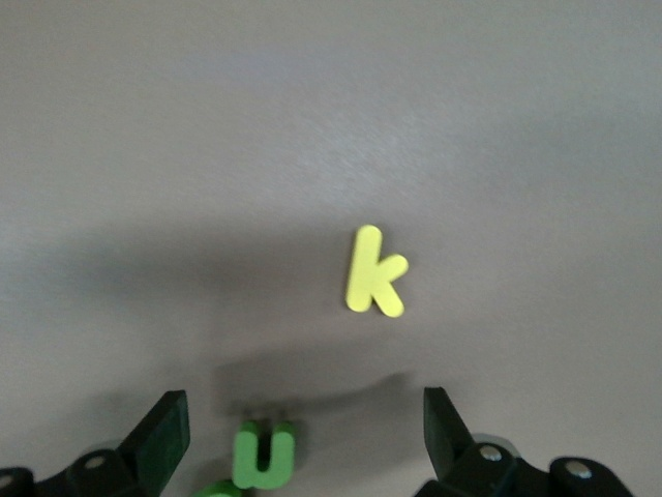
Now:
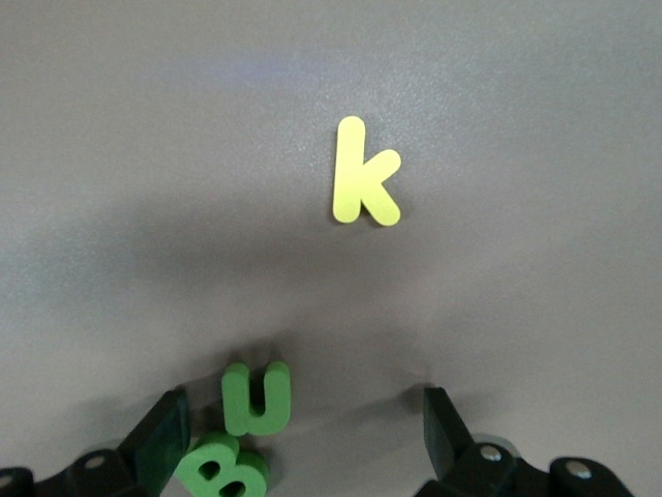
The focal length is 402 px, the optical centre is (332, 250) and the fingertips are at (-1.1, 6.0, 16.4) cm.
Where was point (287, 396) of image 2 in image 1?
[291, 455]
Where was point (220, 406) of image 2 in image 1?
[229, 459]
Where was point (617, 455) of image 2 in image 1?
out of view
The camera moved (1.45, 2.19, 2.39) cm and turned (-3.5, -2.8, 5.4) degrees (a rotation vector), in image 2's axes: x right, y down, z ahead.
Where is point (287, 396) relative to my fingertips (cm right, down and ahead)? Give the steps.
In image 1: (291, 455)
Lens distortion: small
Without the rotation = (291, 455) rotated by (3.5, 2.8, -5.4) degrees = (329, 426)
Shift in x = 329 - 287 = 42 px
Pixels from centre = 329 - 332 = -3 px
Depth = (focal length * move right - pixels from centre * move ahead) / shift = (402 * 1.45 - (-3) * 2.39) / 42 = (582.9 - (-7.17)) / 42 = 590.07 / 42 = 14.0 cm
Right of the camera = (x - centre x) * depth / focal length = (287 - 332) * 14.0 / 402 = -1.6 cm
Down from the camera = (y - centre y) * depth / focal length = (396 - 250) * 14.0 / 402 = 5.1 cm
From the fingertips = (right, down, depth) - fingertips = (-1.6, 5.1, 14.0) - (-1.1, 6.0, 16.4) = (-0.5, -0.9, -2.4) cm
Between the fingers? maybe
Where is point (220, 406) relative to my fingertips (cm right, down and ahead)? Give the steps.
In image 1: (229, 459)
Lens distortion: small
Without the rotation = (229, 459) rotated by (3.5, 2.8, -5.4) degrees = (270, 434)
Shift in x = 270 - 220 = 50 px
Pixels from centre = 270 - 332 = -62 px
Depth = (focal length * move right - pixels from centre * move ahead) / shift = (402 * 1.45 - (-62) * 2.39) / 50 = (582.9 - (-148.18)) / 50 = 731.08 / 50 = 14.6 cm
Right of the camera = (x - centre x) * depth / focal length = (220 - 332) * 14.6 / 402 = -4.1 cm
Down from the camera = (y - centre y) * depth / focal length = (406 - 250) * 14.6 / 402 = 5.7 cm
From the fingertips = (right, down, depth) - fingertips = (-4.1, 5.7, 14.6) - (-1.1, 6.0, 16.4) = (-3.0, -0.3, -1.8) cm
Between the fingers? maybe
